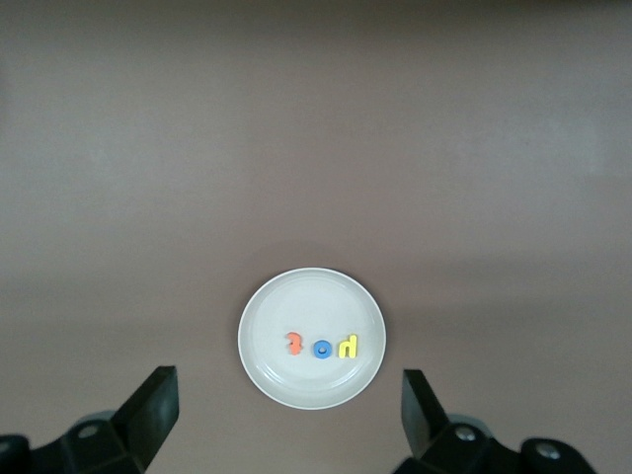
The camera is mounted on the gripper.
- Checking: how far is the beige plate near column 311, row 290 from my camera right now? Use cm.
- Approx. 52.4 centimetres
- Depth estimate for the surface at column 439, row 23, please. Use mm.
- Approx. 492 millimetres
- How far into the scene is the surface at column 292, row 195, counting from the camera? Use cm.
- Approx. 51.3 centimetres
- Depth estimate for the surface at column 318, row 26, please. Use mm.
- Approx. 491 millimetres
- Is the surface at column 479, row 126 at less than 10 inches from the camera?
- No
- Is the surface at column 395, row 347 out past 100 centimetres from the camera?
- No
